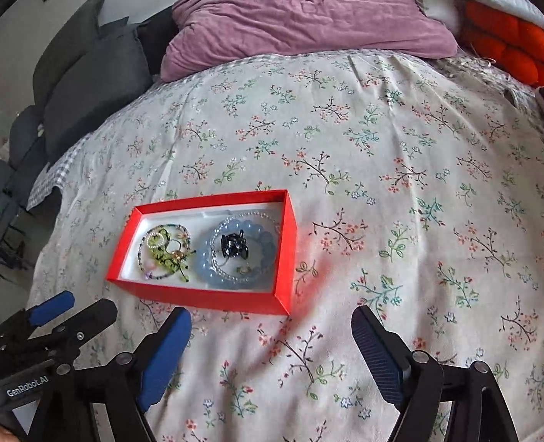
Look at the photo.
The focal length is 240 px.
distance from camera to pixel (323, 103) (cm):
32.4
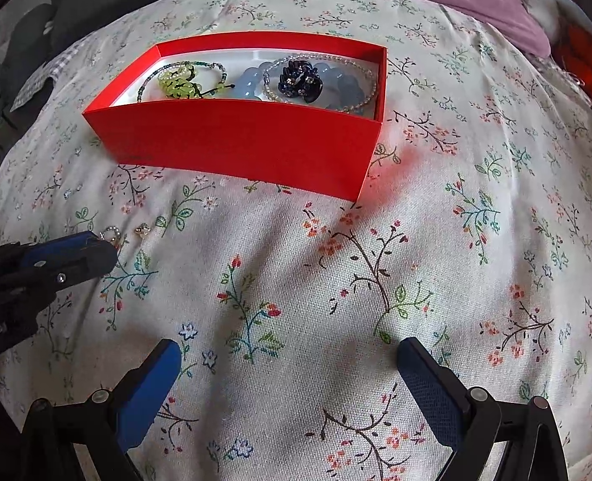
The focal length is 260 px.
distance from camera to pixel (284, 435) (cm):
8.7
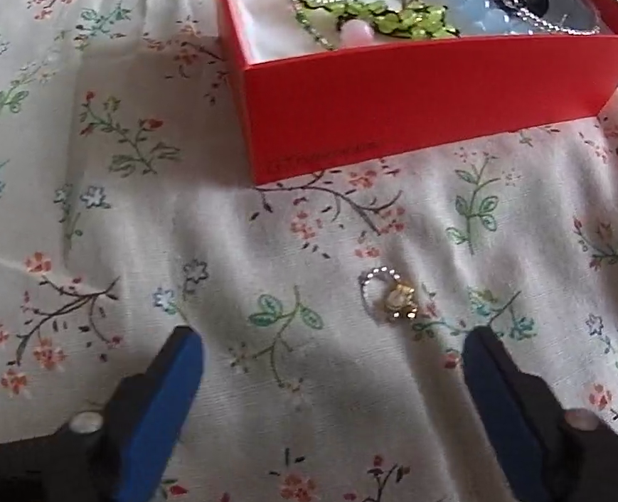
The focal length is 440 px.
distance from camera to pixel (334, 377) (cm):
13.3
